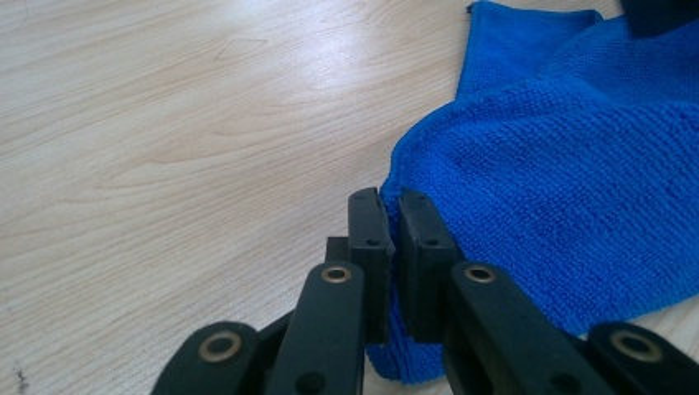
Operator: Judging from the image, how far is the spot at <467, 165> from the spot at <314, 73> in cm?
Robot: 11.2
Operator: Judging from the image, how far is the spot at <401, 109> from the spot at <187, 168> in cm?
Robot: 10.6
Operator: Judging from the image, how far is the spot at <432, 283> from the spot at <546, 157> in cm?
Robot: 8.3
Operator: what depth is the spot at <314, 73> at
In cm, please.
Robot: 19.5
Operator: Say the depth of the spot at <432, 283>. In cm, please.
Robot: 7.6
